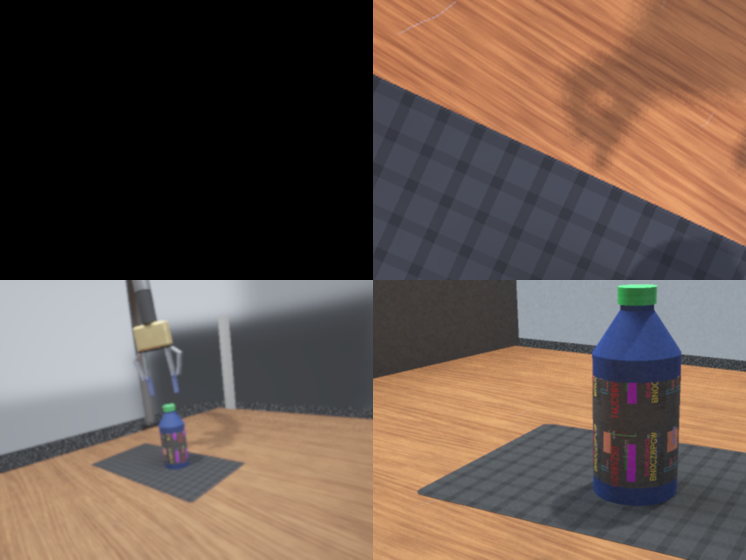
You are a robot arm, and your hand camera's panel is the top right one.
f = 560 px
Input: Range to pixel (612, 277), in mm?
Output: Maybe 339 mm.
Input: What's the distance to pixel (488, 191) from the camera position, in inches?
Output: About 13.6 in.
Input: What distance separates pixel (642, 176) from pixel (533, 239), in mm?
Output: I'd say 77 mm.
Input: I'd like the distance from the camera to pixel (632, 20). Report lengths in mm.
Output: About 353 mm.
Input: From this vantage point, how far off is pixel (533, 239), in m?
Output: Looks like 0.342 m.
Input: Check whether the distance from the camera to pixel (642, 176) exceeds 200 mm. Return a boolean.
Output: true
